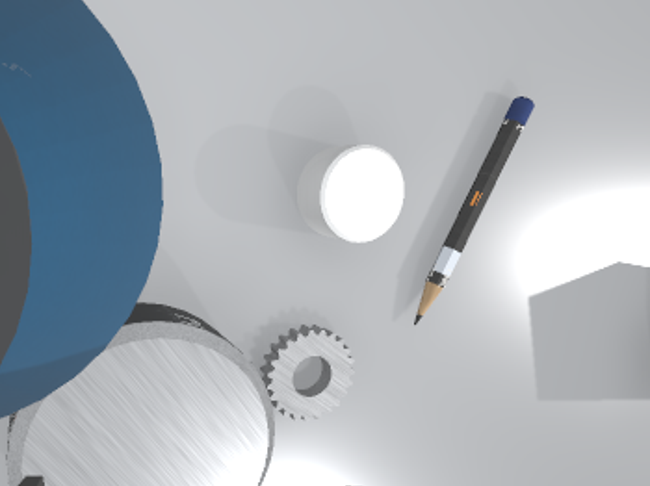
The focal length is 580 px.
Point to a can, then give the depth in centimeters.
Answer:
(145, 444), 16.5 centimeters

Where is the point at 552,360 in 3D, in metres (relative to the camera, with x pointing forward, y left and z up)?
(0.291, -0.106, -0.058)

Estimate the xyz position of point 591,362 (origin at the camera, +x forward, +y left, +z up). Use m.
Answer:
(0.304, -0.129, -0.061)

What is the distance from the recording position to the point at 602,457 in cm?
31.9

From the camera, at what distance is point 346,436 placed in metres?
0.242

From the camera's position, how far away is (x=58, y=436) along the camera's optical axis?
152 millimetres

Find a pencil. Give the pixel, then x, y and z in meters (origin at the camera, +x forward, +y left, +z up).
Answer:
(476, 201), at (0.247, -0.058, 0.015)

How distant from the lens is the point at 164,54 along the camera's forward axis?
19.0 centimetres

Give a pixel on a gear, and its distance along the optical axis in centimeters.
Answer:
(290, 360), 21.6 centimeters

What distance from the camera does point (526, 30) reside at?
0.839ft

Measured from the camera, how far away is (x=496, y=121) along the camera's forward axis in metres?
0.255

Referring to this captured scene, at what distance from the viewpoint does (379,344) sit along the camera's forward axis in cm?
24.4

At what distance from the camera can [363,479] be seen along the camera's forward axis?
249mm

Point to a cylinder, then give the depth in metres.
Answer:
(351, 191), 0.204 metres
